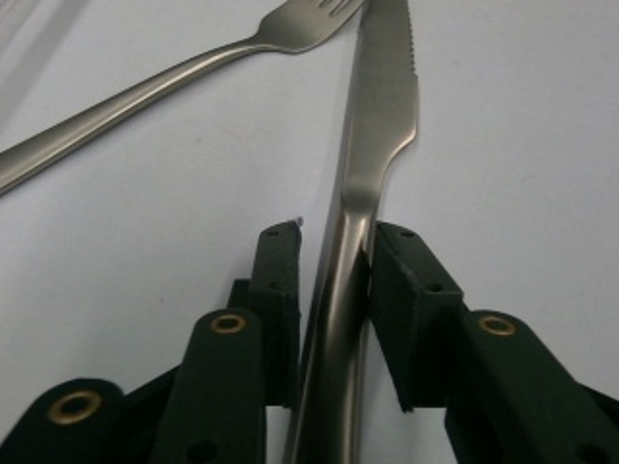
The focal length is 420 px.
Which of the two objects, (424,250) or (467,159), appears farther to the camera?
(467,159)

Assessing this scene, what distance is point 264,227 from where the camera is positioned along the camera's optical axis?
0.391 feet

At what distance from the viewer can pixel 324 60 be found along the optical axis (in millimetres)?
146

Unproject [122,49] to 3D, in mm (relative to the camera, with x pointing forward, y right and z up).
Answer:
(144, -65, 64)

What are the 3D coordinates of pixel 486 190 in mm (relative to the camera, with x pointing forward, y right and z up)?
(128, 53, 13)

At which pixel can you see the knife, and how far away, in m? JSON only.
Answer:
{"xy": [383, 116], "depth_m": 0.126}

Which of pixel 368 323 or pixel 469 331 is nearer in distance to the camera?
pixel 469 331

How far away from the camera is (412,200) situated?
0.12m

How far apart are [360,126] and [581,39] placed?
10.0cm

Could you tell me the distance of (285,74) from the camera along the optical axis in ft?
0.47

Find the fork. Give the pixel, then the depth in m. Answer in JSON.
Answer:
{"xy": [130, 107], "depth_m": 0.133}

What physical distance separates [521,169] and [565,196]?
0.049 feet

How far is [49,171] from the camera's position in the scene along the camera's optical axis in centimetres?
12.2

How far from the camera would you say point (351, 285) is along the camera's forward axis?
9.3cm

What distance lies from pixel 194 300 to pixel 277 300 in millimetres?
45

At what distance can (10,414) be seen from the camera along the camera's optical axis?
0.10 metres

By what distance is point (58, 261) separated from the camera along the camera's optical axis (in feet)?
0.37

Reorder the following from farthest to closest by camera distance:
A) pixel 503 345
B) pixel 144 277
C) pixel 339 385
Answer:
pixel 144 277 > pixel 339 385 > pixel 503 345

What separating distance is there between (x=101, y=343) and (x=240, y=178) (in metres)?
0.06
